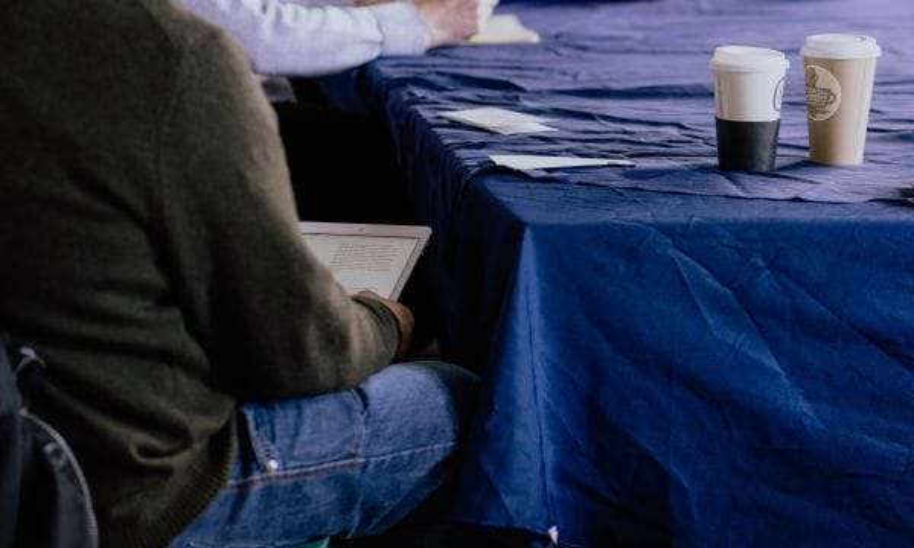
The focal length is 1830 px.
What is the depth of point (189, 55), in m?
1.74
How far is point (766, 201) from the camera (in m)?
1.98
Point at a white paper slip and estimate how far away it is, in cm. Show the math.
Position in the image: (553, 162)
Edge pixels: (489, 157), (634, 163)
Size in pixels = sqrt((634 - 489)**2 + (163 - 157)**2) = 145 px
True size ~ 17.1 cm
Depth = focal length * true size / size in pixels = 1830 * 17.1 / 145 = 215.8 cm
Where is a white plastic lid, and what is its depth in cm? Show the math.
Position in the image: (840, 47)
Edge pixels: (803, 46), (881, 49)
Size in pixels = sqrt((881 - 803)**2 + (49 - 46)**2) = 78 px
True size ~ 8.8 cm
Depth = focal length * true size / size in pixels = 1830 * 8.8 / 78 = 206.5 cm
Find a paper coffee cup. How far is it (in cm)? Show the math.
Position in the image: (838, 95)
Edge pixels: (837, 165), (841, 34)
Size in pixels = sqrt((841 - 837)**2 + (165 - 34)**2) = 131 px
True size ~ 15.1 cm
Depth = focal length * true size / size in pixels = 1830 * 15.1 / 131 = 210.9 cm
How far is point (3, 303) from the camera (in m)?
1.77
